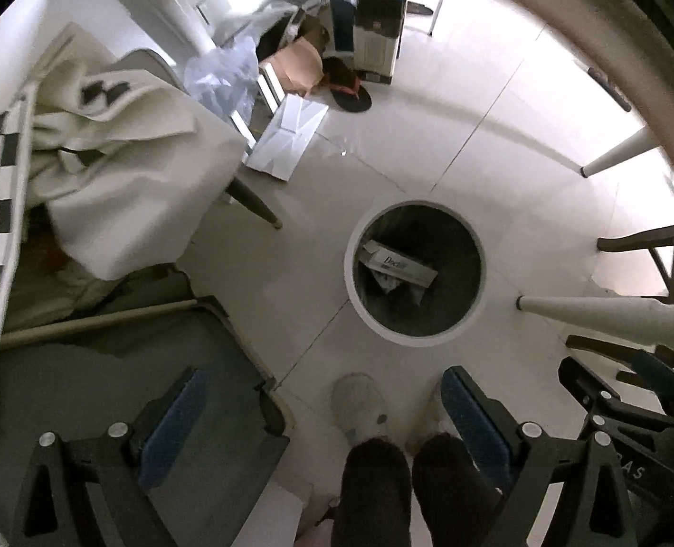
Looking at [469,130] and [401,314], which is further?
[469,130]

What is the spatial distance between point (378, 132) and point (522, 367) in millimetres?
785

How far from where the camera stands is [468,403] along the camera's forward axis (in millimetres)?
86

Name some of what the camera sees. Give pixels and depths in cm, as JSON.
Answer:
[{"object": "draped chair", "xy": [130, 162], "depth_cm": 26.5}, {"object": "tiled floor", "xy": [415, 143], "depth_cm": 73.3}, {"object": "white-rimmed bin", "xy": [415, 273], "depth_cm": 57.6}]

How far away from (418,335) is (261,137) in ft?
2.092

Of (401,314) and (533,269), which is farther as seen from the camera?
(533,269)

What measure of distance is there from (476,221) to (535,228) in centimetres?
20.7

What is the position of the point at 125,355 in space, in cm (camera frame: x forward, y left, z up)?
(36.8, 34.0, -13.0)

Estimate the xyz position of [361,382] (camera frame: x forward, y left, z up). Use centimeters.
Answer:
(68.2, -6.2, -26.5)

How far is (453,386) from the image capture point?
3.88 inches

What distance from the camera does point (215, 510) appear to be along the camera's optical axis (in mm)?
284

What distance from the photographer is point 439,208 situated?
0.463 m

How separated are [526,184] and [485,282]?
0.504m

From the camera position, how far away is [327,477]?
69.0cm

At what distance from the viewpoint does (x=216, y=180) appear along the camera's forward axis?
0.319 metres

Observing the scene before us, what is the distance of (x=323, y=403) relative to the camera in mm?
705

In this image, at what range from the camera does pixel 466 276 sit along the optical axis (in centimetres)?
50.4

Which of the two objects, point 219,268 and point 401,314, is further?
point 219,268
